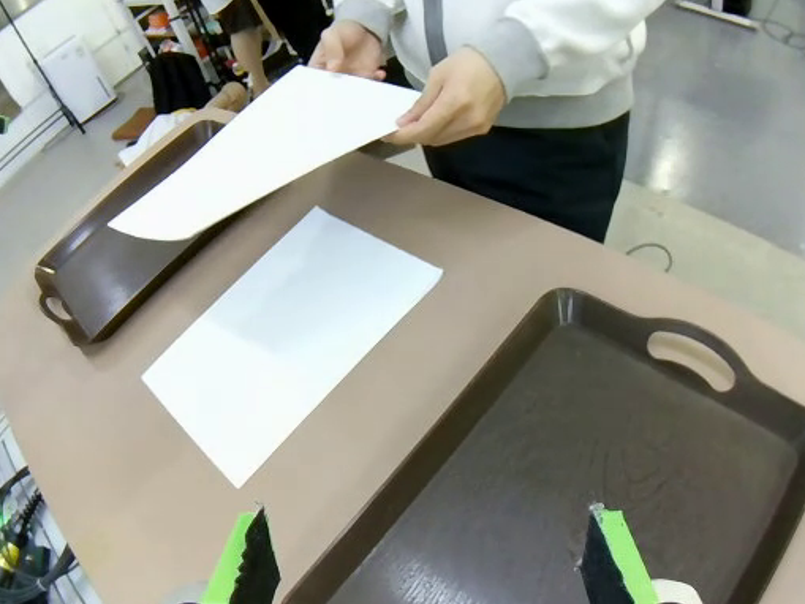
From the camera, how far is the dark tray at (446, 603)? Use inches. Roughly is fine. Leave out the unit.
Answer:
16
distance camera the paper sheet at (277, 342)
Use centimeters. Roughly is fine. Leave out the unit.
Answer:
58
